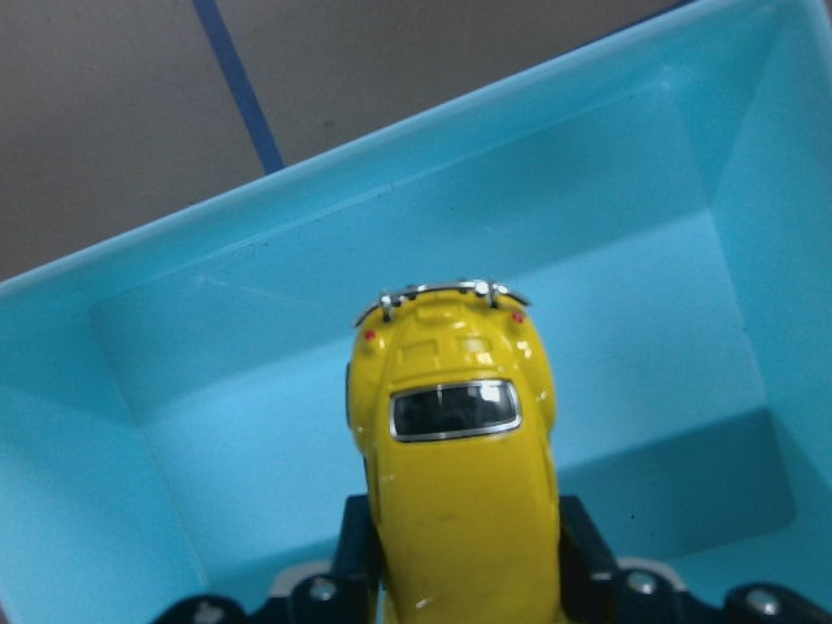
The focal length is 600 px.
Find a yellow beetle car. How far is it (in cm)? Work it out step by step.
Position in the image: (451, 390)
Edges: (365, 457), (549, 450)
Size in pixels = √((549 − 365)² + (457 − 450)²) = 184 px
True size ≈ 3.9 cm
Distance from the camera = focal length × true size / size in pixels = 600 × 3.9 / 184 = 12.7 cm
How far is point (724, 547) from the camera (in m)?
0.293
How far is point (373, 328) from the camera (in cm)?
13.7
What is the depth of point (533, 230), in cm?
27.4
